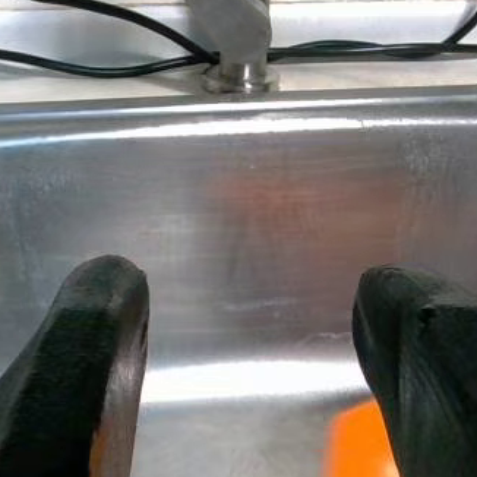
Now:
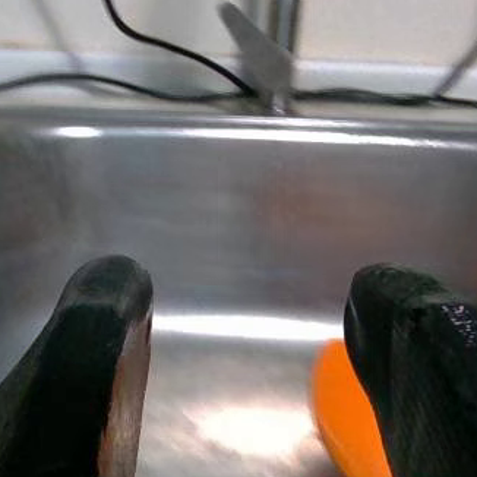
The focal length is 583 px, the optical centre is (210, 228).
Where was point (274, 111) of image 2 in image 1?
[241, 88]
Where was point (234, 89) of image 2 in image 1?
[184, 54]
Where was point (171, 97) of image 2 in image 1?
[97, 71]
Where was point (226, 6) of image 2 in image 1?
out of view
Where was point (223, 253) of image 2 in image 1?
[186, 289]
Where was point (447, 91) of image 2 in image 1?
[467, 36]
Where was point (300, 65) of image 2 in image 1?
[273, 12]
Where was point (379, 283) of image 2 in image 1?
on the gripper
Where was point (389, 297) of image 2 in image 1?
on the gripper
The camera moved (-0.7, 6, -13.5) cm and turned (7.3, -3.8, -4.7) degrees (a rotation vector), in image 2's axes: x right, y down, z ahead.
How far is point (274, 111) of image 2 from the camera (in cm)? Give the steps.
Match in image 1: (241, 88)
Lens distortion: small
Without the rotation = (241, 88) rotated by (-7.3, 3.8, 4.7) degrees = (287, 168)
Disparity in y = 168 - 111 = 57 px
Pixels from centre = 168 - 228 = -60 px
Depth = (focal length * move down - pixels from centre * move ahead) / disparity = (583 * 6 - (-60) * (-13.5)) / 57 = (3498 - 810) / 57 = 2688 / 57 = 47.2 cm
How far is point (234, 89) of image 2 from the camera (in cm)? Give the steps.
Match in image 1: (184, 54)
Lens distortion: small
Without the rotation = (184, 54) rotated by (-7.3, 3.8, 4.7) degrees = (234, 132)
Disparity in y = 132 - 89 = 43 px
Pixels from centre = 132 - 228 = -96 px
Depth = (focal length * move down - pixels from centre * move ahead) / disparity = (583 * 6 - (-96) * (-13.5)) / 43 = (3498 - 1296) / 43 = 2202 / 43 = 51.2 cm
